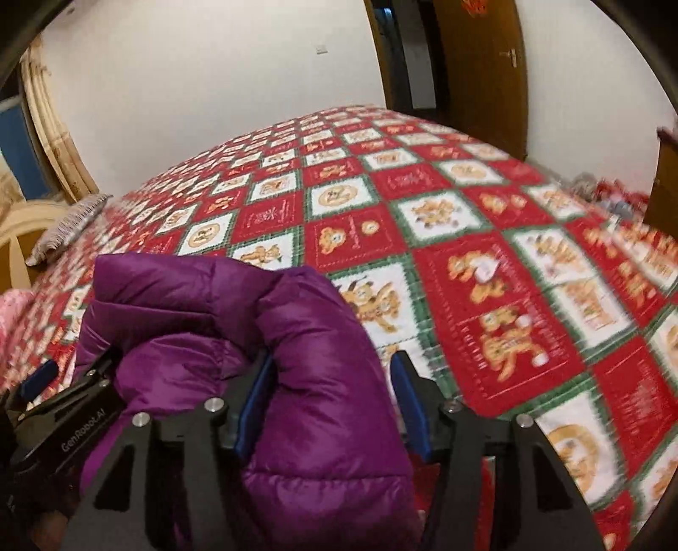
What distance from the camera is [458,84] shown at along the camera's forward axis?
167.0cm

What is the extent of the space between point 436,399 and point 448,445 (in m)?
0.021

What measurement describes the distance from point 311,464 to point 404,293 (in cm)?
14.5

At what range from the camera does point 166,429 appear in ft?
0.204

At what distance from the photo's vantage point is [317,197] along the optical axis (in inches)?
12.93

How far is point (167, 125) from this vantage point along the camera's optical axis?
1444mm

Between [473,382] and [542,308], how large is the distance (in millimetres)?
82

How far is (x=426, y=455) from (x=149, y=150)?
95.51 inches

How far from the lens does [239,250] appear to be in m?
0.287

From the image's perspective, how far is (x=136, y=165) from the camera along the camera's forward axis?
1.560 m

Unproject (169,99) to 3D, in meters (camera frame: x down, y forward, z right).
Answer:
(-1.468, 1.308, -1.252)

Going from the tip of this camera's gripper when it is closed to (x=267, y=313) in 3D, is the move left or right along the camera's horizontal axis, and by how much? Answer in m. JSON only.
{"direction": "left", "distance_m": 0.030}

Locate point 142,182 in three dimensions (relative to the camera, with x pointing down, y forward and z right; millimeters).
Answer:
(-931, 1672, -1640)

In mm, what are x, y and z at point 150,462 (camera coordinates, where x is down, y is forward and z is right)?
(48, 47, -50)

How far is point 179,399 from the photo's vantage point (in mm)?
95

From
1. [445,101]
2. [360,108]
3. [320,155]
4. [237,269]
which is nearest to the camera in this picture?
[237,269]

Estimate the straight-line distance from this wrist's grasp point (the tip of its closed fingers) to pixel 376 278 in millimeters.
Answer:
95

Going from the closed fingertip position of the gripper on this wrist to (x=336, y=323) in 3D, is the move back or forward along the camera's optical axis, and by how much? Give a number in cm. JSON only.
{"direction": "back", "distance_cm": 2.0}

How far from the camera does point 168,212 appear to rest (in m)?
0.463

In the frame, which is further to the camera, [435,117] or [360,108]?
[435,117]

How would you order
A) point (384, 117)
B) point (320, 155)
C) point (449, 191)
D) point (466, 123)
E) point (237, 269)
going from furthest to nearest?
point (466, 123) > point (384, 117) > point (320, 155) > point (449, 191) > point (237, 269)

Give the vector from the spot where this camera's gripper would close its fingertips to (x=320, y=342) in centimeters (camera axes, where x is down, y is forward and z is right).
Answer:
(-1.6, -2.8, -0.5)

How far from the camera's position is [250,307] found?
4.74 inches

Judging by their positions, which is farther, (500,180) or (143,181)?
(143,181)

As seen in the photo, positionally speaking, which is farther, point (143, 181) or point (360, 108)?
point (143, 181)

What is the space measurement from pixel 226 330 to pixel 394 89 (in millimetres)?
3917

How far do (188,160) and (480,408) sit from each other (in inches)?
54.03
